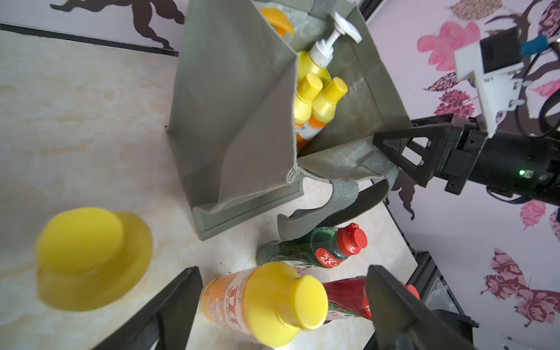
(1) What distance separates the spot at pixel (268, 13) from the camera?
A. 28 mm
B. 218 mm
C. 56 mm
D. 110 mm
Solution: B. 218 mm
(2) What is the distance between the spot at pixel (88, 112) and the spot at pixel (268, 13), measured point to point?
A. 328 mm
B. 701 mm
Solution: A. 328 mm
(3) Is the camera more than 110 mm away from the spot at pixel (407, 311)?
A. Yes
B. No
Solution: B. No
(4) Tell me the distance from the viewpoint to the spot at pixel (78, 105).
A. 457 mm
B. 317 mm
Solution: B. 317 mm
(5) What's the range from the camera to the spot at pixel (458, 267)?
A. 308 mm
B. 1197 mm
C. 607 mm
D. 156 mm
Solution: C. 607 mm
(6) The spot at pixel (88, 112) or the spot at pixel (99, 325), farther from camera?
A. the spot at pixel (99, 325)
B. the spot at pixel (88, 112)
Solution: B. the spot at pixel (88, 112)
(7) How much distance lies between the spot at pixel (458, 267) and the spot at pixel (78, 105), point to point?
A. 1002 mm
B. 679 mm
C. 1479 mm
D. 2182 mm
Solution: A. 1002 mm
